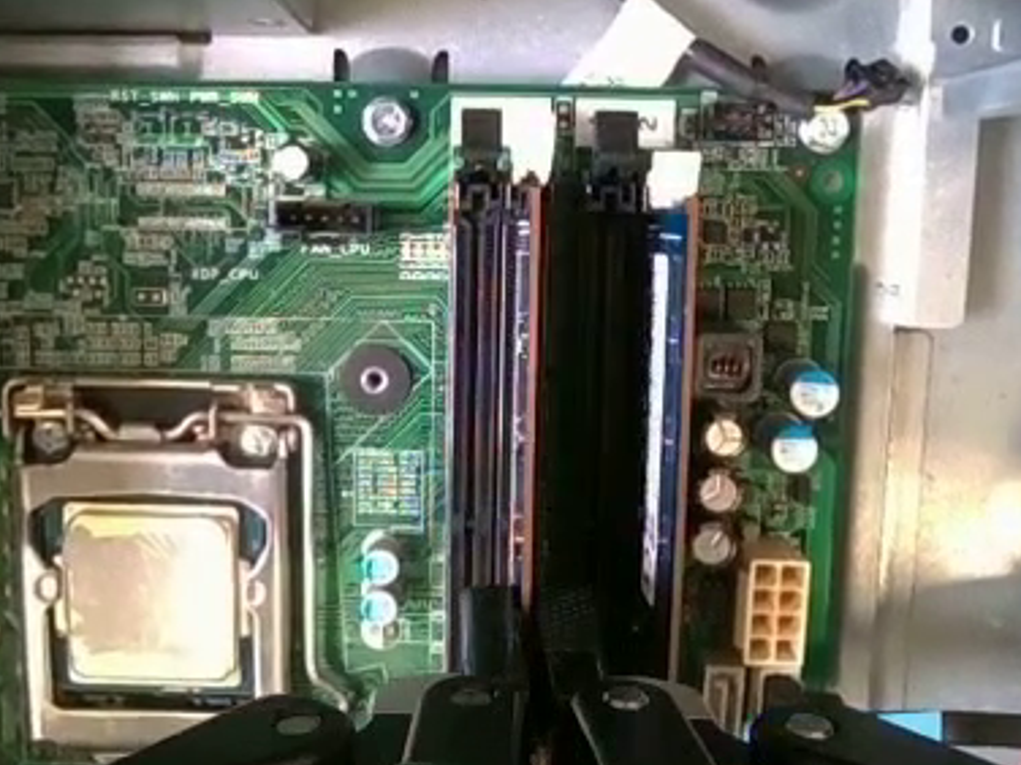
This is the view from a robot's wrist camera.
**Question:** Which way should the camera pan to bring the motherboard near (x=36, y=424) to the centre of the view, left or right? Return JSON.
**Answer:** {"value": "left"}

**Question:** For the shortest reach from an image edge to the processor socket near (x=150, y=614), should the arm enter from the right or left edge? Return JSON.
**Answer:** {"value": "left"}

